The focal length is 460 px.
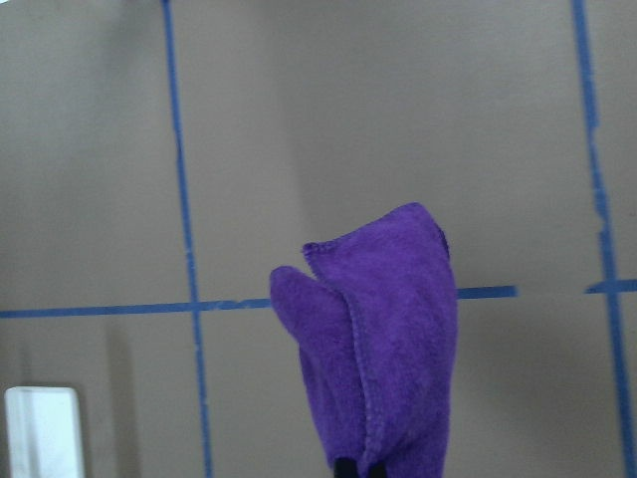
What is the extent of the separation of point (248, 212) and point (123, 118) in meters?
0.197

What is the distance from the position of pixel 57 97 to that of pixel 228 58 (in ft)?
0.786

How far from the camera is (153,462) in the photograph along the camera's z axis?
52.2cm

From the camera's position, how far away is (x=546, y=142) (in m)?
0.395

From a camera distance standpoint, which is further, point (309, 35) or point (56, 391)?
point (56, 391)

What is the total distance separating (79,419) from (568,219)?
0.579m

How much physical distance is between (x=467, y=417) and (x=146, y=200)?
0.405 m

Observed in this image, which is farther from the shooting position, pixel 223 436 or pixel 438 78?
pixel 223 436

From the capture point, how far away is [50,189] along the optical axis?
0.571 m

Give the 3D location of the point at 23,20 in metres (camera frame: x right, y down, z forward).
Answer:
(-0.380, -0.279, 0.587)

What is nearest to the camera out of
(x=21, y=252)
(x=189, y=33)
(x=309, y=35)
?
(x=309, y=35)

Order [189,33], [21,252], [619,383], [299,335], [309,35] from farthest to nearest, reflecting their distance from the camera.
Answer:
1. [21,252]
2. [189,33]
3. [309,35]
4. [619,383]
5. [299,335]

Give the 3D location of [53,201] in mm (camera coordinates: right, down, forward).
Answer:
(-331, -44, 570)

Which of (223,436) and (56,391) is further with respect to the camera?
(56,391)

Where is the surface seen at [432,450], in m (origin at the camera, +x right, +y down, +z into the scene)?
(0.038, 0.072, 0.156)

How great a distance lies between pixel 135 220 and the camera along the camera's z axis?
531 millimetres

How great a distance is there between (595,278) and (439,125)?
0.611ft

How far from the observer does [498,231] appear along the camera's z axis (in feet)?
1.336

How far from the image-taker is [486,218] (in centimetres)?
41.0

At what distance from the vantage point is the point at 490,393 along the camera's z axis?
1.341 feet

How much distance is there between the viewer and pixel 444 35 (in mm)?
423

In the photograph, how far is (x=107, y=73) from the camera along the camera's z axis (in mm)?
544
